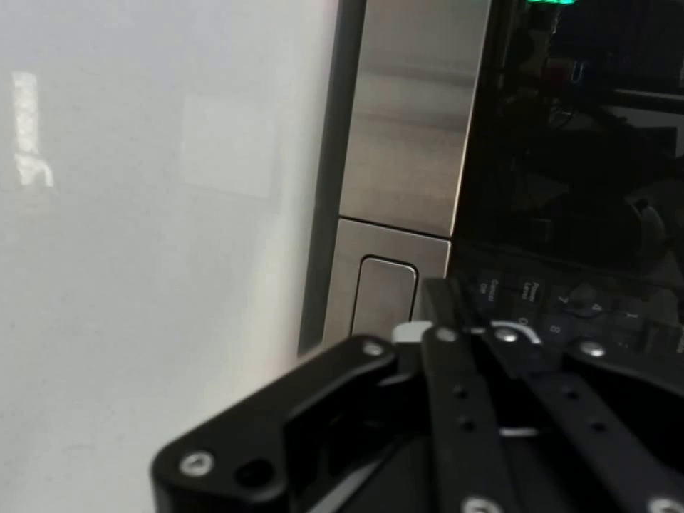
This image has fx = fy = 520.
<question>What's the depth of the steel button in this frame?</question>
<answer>0.274 meters</answer>
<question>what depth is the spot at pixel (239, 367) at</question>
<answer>0.250 meters</answer>
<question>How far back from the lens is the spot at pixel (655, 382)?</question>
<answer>0.106 meters</answer>
